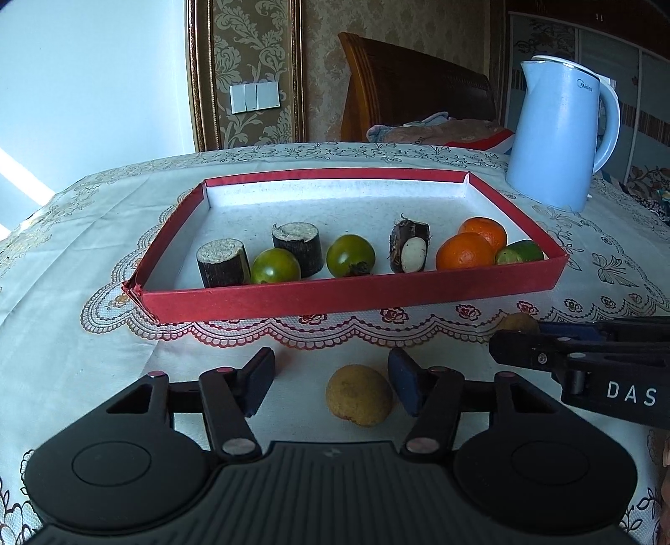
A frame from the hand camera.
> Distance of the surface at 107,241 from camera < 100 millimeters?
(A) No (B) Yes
(A) No
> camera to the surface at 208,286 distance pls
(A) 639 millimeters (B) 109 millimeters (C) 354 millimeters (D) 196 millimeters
(D) 196 millimeters
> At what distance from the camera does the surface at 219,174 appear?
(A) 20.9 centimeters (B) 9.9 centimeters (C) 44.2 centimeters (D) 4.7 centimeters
(C) 44.2 centimeters
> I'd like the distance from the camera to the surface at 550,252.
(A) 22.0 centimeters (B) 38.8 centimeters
(A) 22.0 centimeters
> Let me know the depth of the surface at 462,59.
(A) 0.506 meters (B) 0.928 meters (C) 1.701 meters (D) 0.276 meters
(C) 1.701 meters
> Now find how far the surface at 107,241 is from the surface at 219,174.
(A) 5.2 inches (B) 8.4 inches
(B) 8.4 inches
